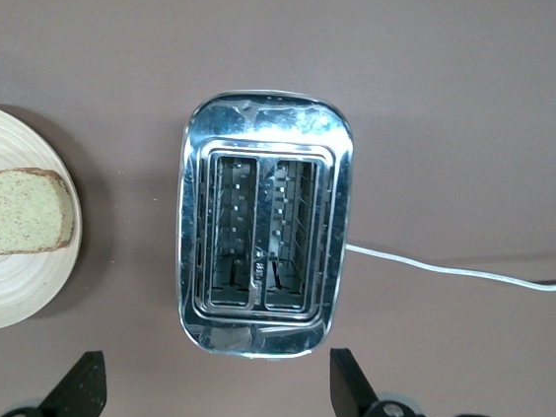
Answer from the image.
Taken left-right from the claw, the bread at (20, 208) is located 10.6 in to the left.
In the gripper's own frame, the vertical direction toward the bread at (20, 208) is up.
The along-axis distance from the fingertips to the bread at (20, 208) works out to 12.8 in.
